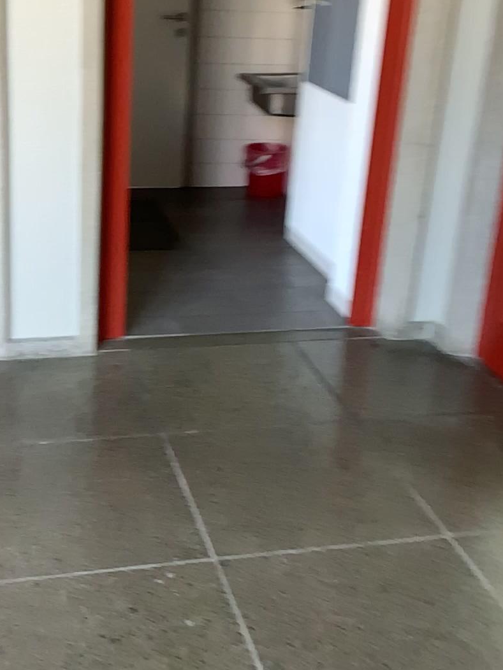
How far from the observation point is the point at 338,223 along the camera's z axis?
14.8 feet

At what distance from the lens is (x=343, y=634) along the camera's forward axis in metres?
2.44

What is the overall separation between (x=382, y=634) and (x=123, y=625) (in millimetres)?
612

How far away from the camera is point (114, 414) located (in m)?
3.38

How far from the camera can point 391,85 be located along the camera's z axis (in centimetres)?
391

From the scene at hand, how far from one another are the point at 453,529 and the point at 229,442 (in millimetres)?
760

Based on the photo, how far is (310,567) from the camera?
2677 mm

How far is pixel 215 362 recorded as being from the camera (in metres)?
3.82

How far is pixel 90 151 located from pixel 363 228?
3.83ft

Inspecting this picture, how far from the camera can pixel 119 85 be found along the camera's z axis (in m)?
3.55

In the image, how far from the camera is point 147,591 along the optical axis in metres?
2.53

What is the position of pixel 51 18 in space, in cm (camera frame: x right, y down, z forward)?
(-67, -107, 336)

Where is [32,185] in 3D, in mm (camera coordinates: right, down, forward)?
(-772, -530, 3550)

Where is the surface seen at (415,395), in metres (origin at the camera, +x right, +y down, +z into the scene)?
(0.59, 0.22, 3.67)

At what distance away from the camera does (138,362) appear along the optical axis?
376 cm
